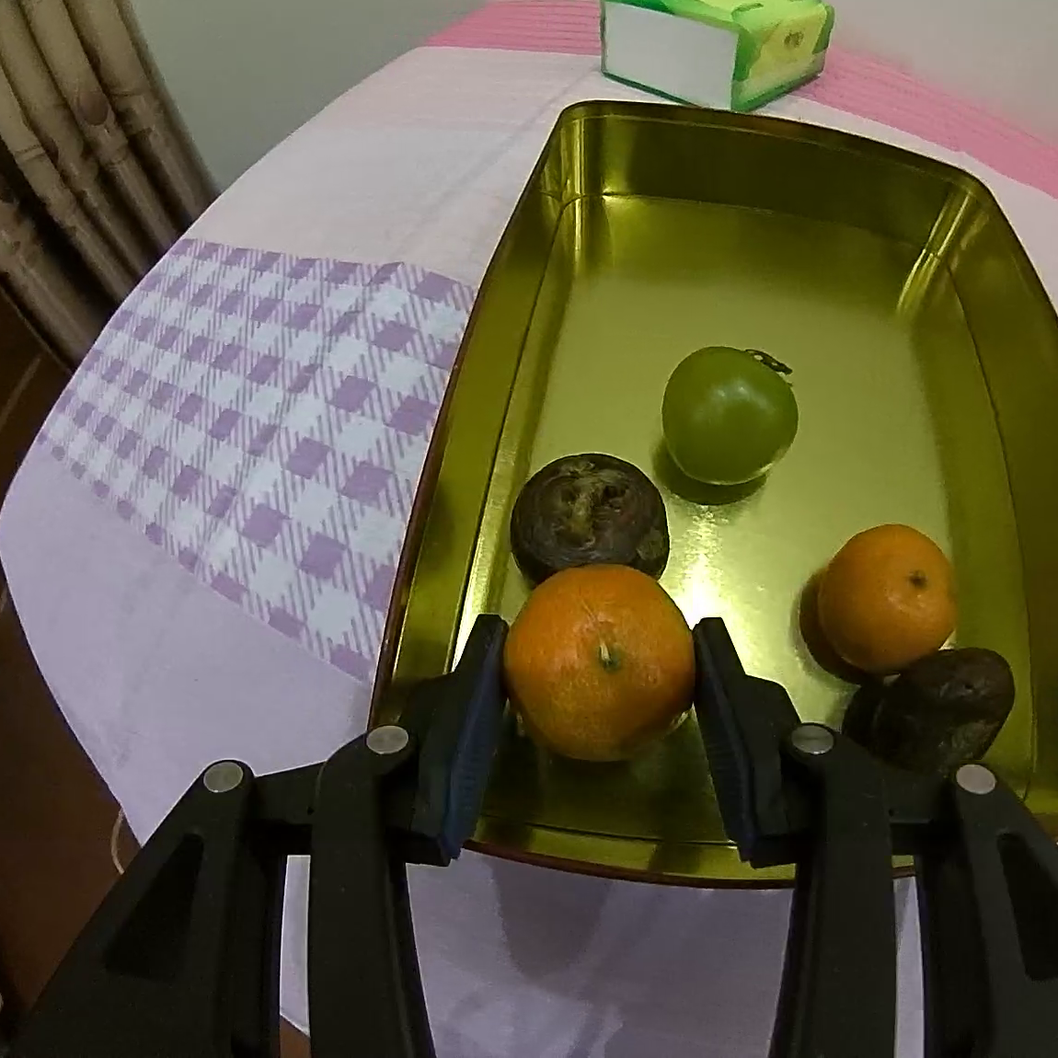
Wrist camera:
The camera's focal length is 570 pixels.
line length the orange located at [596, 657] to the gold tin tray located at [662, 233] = 0.17 m
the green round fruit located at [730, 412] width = 0.04 m
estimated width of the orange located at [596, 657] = 0.04 m
